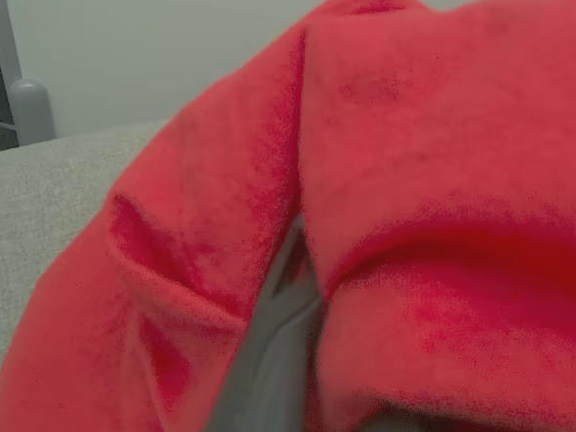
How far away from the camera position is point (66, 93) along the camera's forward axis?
57.8 centimetres

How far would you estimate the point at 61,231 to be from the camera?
243 mm

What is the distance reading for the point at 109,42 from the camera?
1.835 ft

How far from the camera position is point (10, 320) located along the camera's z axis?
0.205 m

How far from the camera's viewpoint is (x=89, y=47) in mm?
553

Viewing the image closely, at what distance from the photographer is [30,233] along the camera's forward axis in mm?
242

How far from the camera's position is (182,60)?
615 millimetres

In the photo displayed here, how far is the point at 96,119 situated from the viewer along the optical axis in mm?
618
